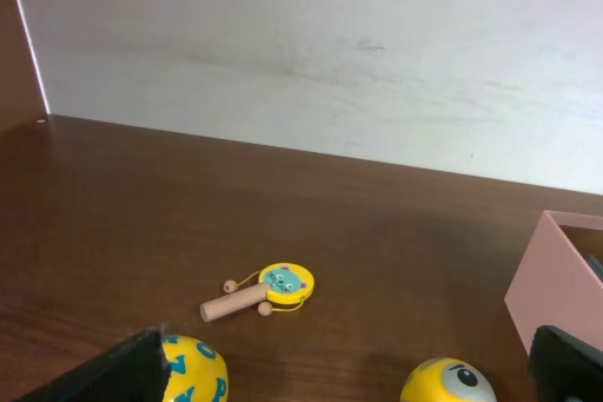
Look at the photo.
Explaining to a person looking back at the camera: is the yellow one-eyed egg at x=446, y=394 on their left or right relative to the wooden handle? Answer: left
If the yellow one-eyed egg at x=446, y=394 and the wooden handle are sorted by x with reverse=True, which ends up last, the wooden handle or the yellow one-eyed egg at x=446, y=394? Answer: the wooden handle
